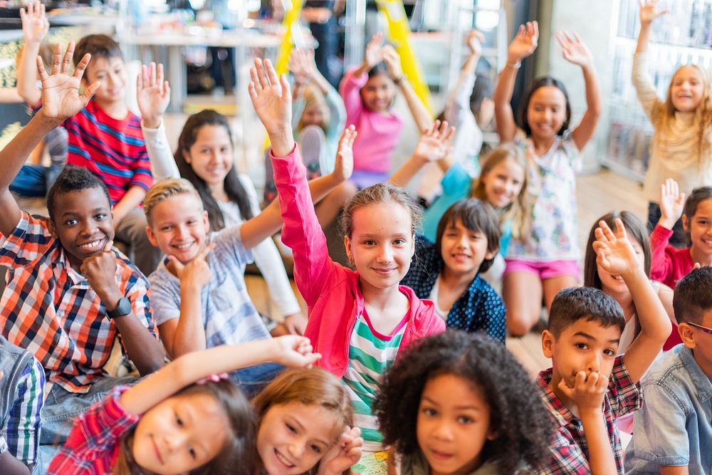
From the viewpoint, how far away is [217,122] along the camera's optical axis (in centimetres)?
255

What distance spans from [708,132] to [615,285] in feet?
3.83

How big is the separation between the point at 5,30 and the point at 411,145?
2988 millimetres

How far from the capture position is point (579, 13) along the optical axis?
554 centimetres

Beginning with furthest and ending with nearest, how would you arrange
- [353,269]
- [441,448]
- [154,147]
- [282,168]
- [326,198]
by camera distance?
1. [326,198]
2. [154,147]
3. [353,269]
4. [282,168]
5. [441,448]

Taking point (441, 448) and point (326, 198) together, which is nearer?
point (441, 448)

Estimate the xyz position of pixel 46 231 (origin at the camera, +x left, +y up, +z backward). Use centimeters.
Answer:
(75, 2, -181)

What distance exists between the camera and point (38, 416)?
158cm

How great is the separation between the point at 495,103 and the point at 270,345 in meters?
2.22

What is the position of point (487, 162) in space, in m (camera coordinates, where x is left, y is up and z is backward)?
(-0.50, 0.29, -2.84)

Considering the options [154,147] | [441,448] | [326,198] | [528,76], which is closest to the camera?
[441,448]

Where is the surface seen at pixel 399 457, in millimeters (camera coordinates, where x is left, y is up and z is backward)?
(-75, -377, -1271)

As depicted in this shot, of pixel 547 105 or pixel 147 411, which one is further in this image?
pixel 547 105

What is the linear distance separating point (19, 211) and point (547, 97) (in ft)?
6.69

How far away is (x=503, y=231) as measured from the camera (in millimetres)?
2926

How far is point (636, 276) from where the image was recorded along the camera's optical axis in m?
1.54

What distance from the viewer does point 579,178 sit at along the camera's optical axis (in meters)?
5.67

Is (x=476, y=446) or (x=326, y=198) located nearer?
(x=476, y=446)

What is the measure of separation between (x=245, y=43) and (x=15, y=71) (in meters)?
2.51

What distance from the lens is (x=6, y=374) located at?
1502mm

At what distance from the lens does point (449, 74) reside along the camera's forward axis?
5582mm

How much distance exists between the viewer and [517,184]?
282 cm

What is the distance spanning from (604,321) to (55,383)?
50.7 inches
